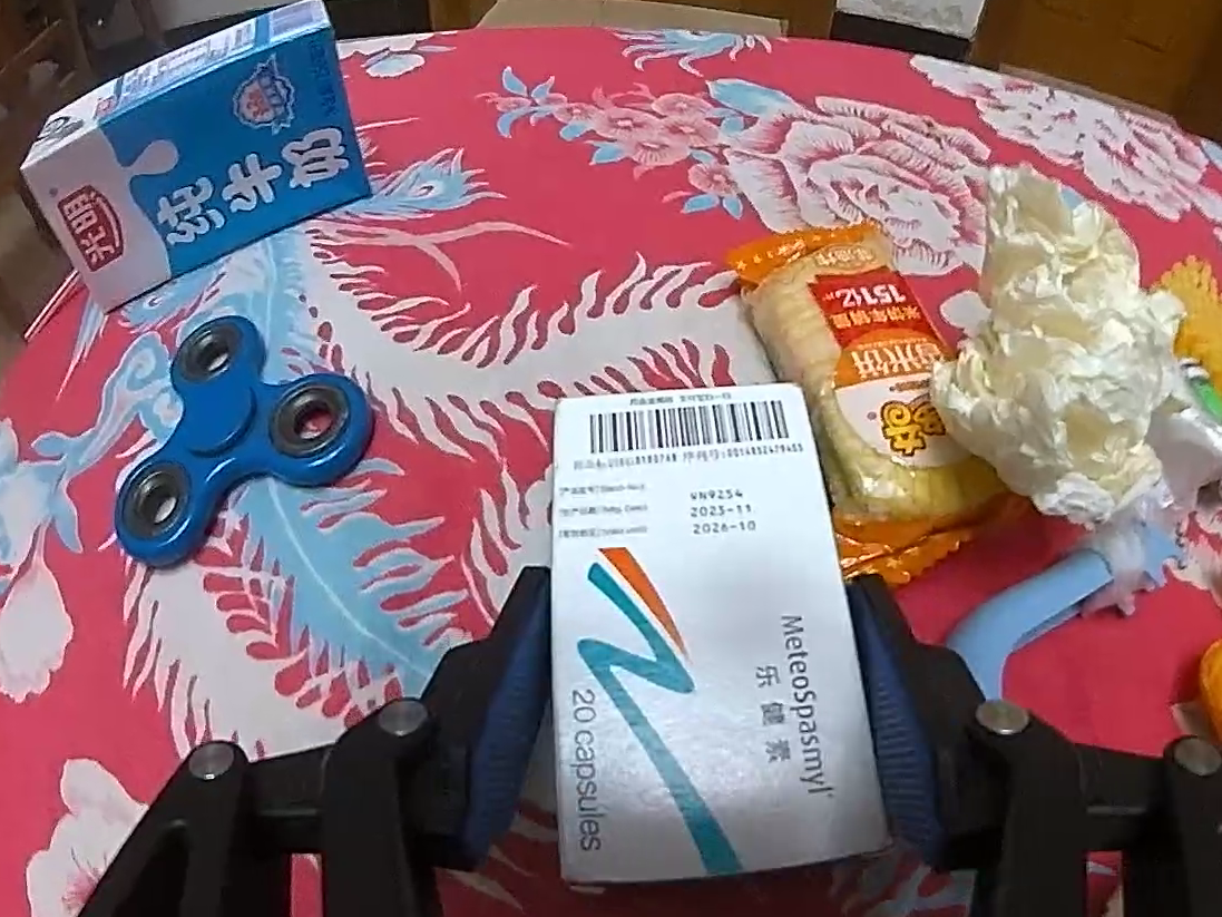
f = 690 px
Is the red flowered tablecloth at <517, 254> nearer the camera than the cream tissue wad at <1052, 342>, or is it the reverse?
The cream tissue wad

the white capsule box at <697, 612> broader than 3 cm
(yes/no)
Yes

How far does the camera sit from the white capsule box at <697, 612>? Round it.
11 cm

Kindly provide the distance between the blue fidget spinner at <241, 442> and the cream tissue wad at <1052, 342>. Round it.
17 cm

